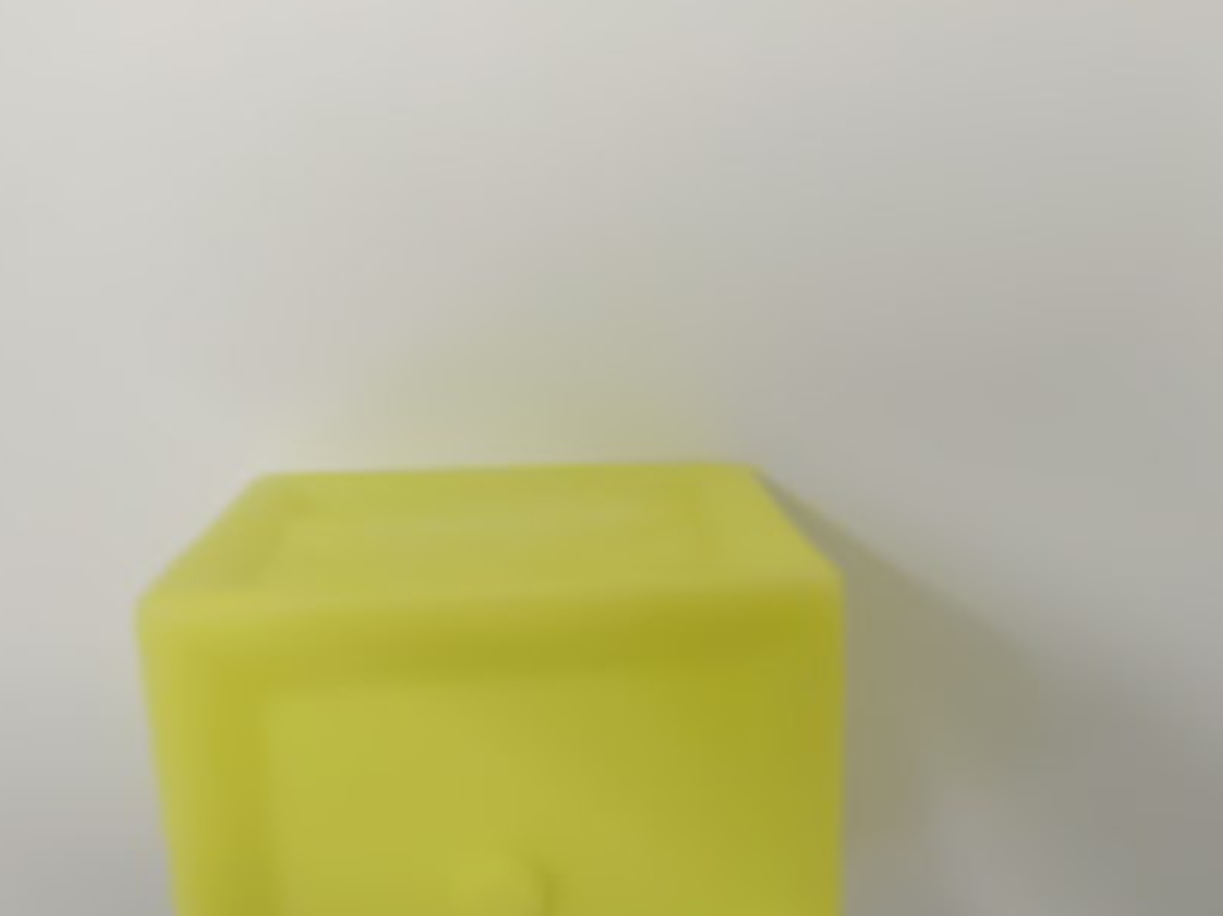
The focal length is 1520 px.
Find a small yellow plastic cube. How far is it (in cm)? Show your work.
Pixel: (498, 730)
Edge pixels: (171, 845), (836, 823)
Apparent size = √((836 - 171)² + (845 - 823)²) = 665 px
Actual size ≈ 5.3 cm
Depth = focal length × actual size / apparent size = 1520 × 5.3 / 665 = 12.1 cm
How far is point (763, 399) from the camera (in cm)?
16.4
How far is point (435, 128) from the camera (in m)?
0.156
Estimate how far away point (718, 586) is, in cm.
11.8
